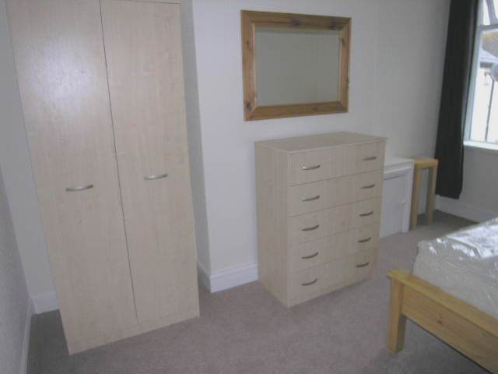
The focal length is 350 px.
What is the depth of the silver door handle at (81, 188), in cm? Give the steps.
Edge pixels: (65, 190), (93, 186)
Real size ≈ 14.2 cm
Apparent size = sqrt((93 - 65)^2 + (190 - 186)^2) = 28 px
Depth = focal length * real size / apparent size = 350 * 14.2 / 28 = 177.5 cm
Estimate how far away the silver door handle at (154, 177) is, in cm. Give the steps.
Edge pixels: (144, 179), (168, 175)
Real size ≈ 13.1 cm
Apparent size = sqrt((168 - 144)^2 + (179 - 175)^2) = 24 px
Depth = focal length * real size / apparent size = 350 * 13.1 / 24 = 191.0 cm
